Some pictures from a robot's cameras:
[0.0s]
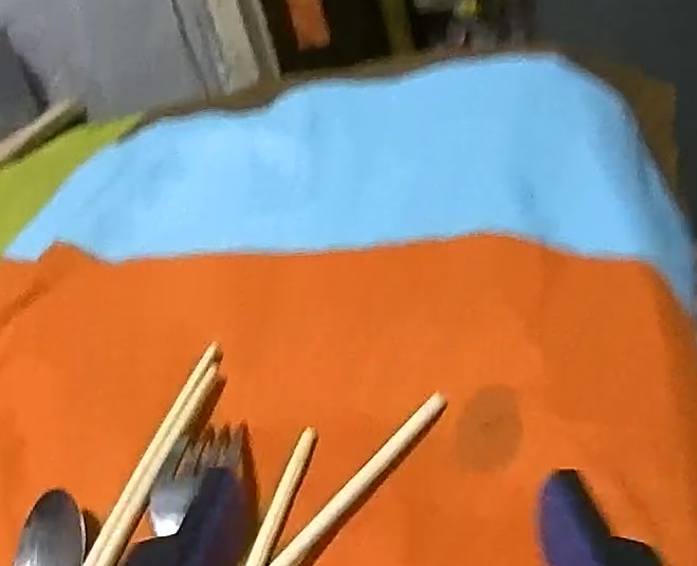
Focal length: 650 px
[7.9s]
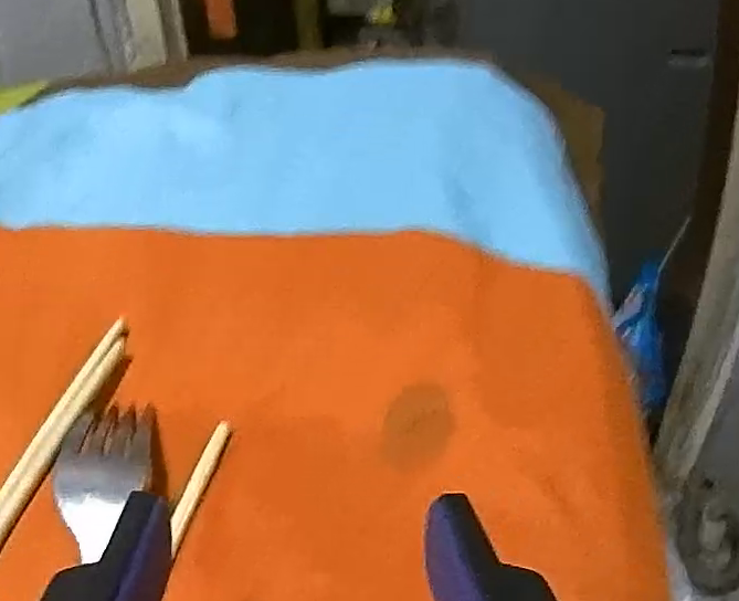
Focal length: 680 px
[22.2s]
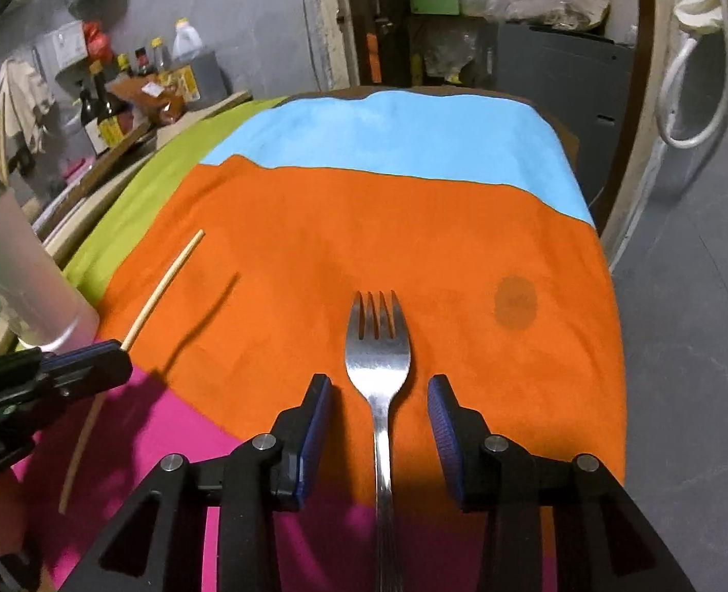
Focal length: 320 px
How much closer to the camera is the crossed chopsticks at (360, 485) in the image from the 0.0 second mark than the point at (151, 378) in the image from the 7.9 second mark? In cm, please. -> 3.4 centimetres.
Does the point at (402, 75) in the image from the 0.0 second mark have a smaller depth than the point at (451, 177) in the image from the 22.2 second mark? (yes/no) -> No.
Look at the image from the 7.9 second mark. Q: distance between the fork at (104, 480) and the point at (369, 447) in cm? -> Approx. 7.3 centimetres.
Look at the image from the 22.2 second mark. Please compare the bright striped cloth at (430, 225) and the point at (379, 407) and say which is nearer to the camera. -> The point at (379, 407).
